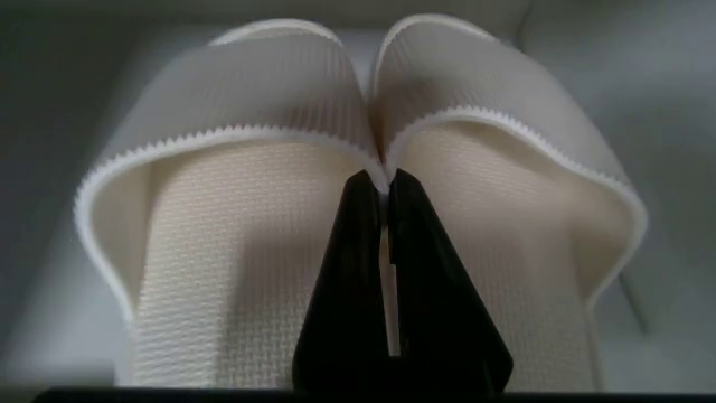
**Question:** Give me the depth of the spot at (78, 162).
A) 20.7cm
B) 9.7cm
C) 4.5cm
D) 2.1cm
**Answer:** A

